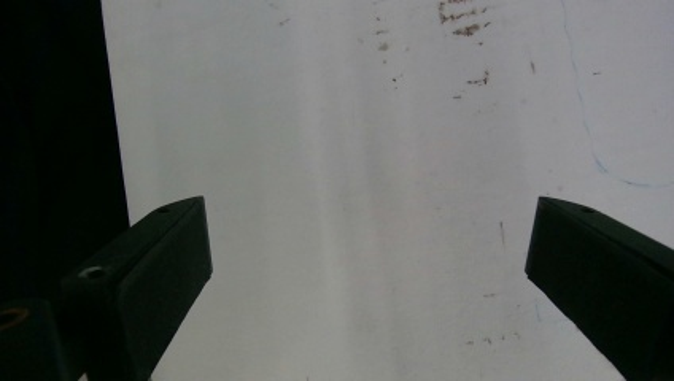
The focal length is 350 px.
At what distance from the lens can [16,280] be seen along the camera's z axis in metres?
0.297

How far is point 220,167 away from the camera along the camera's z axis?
22.5 centimetres

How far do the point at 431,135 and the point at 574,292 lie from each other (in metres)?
0.149

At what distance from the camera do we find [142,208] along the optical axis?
22.6 centimetres

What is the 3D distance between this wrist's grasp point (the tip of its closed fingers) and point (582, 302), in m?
0.061

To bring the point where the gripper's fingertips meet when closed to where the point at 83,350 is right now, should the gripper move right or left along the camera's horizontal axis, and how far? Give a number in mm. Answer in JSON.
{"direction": "left", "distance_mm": 52}

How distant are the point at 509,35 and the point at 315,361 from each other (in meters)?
0.241

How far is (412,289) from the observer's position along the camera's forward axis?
216 mm

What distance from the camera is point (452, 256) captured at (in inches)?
8.49

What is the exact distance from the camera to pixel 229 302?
0.222 m

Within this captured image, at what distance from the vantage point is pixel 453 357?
8.40 inches

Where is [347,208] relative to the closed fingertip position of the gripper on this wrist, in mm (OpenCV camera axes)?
(-2, 3, 107)

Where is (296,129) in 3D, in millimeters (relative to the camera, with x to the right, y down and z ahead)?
(-25, -40, 223)

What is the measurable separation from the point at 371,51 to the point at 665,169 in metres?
0.196

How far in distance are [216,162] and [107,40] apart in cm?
11.4

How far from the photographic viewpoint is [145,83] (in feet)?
0.752

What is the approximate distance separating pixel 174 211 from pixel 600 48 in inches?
10.28

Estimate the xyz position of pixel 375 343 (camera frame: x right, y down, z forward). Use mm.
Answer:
(25, 96, 216)

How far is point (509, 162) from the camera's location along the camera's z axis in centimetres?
21.5

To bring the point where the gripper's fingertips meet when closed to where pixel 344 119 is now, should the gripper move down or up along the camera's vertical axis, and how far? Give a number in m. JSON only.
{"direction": "up", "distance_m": 0.054}

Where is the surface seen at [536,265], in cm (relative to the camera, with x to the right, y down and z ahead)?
(5.6, 2.1, 9.5)

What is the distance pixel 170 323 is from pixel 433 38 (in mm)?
216
